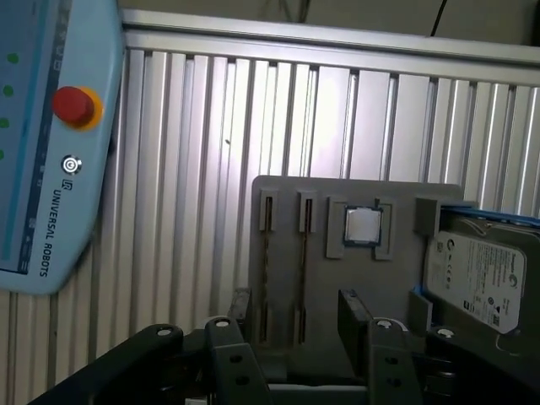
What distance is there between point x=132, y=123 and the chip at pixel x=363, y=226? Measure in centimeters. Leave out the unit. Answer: 24.1
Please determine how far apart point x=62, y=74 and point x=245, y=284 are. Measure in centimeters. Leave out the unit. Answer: 24.9
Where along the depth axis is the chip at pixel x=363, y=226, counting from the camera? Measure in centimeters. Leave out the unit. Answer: 31.2
